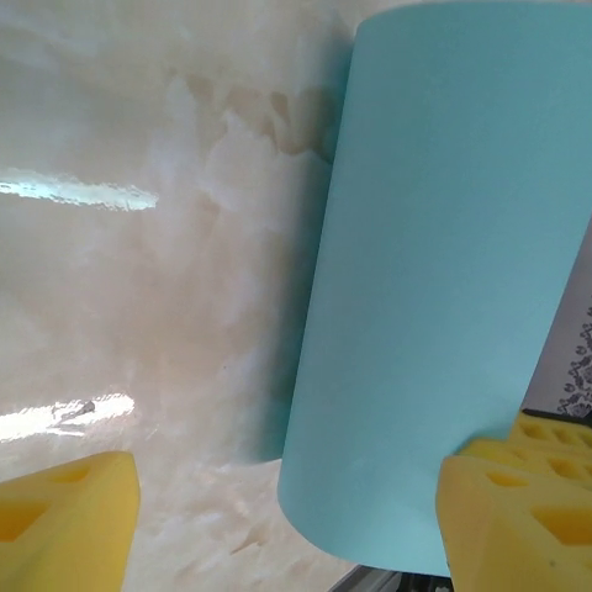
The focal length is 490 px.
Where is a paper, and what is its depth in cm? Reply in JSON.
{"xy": [485, 110], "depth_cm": 13.0}
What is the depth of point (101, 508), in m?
0.077
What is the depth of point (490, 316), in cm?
14.3
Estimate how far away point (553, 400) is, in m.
0.733
